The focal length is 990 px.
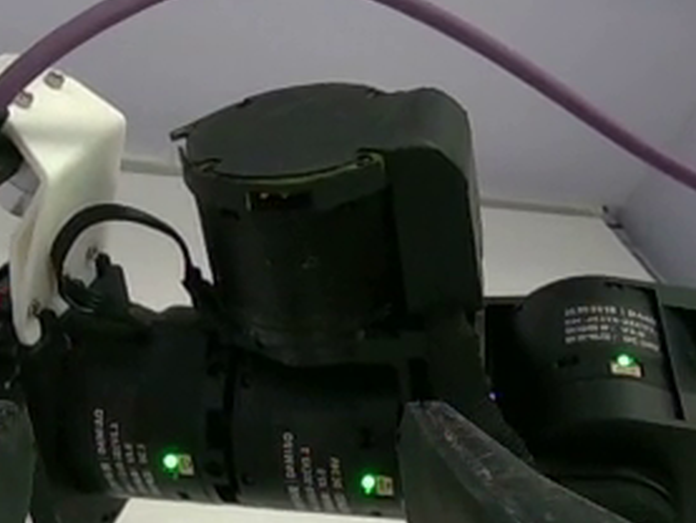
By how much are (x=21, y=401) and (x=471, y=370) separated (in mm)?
122

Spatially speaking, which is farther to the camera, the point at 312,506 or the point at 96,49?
the point at 96,49

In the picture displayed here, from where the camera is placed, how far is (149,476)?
0.868ft

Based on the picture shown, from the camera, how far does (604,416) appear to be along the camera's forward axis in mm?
236

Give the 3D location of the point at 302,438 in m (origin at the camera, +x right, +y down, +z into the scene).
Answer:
(-0.012, 0.045, 0.248)

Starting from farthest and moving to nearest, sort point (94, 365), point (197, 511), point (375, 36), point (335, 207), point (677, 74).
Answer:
point (677, 74), point (375, 36), point (197, 511), point (94, 365), point (335, 207)

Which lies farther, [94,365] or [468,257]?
[94,365]

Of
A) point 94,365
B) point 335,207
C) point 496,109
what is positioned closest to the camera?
point 335,207

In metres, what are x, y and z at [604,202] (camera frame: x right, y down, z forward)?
(0.279, -0.063, 1.118)

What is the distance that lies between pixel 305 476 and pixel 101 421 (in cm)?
5.8

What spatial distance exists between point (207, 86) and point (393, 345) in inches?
24.08

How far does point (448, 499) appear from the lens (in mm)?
114

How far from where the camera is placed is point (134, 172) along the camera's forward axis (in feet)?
2.589

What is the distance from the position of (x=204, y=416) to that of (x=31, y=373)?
0.050m

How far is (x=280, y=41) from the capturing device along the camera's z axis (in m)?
0.807

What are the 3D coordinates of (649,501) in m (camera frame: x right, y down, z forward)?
(0.070, 0.056, 0.234)

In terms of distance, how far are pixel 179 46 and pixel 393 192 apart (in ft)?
1.931

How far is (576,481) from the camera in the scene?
23.4 cm

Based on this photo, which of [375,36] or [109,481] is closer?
[109,481]

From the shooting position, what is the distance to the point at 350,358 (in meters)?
0.236

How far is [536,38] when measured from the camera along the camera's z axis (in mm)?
914

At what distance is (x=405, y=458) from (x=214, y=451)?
0.118m

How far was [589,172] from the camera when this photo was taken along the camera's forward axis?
1.072 metres
